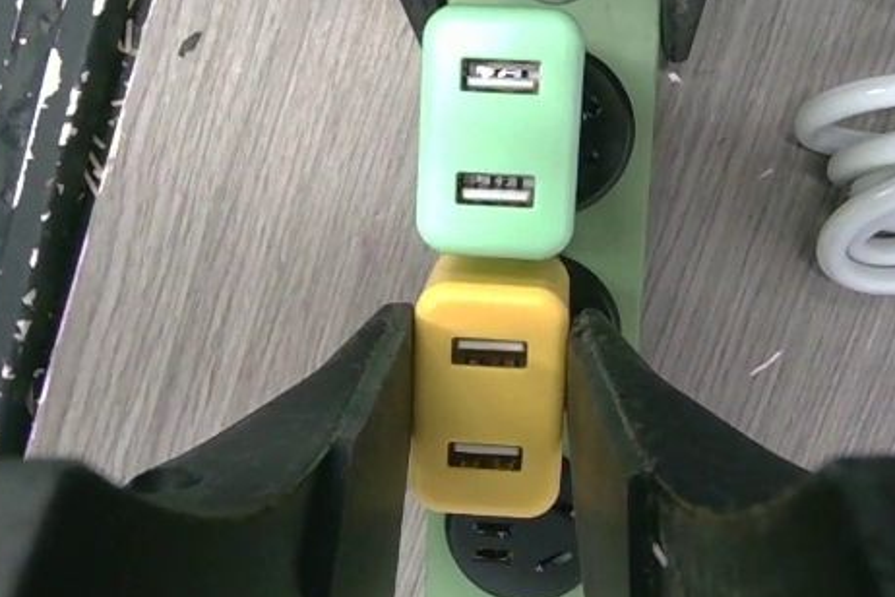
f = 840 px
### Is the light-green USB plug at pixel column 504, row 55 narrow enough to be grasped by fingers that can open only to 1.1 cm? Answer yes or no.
no

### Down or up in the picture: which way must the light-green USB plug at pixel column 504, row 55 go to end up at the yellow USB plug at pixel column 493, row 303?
down

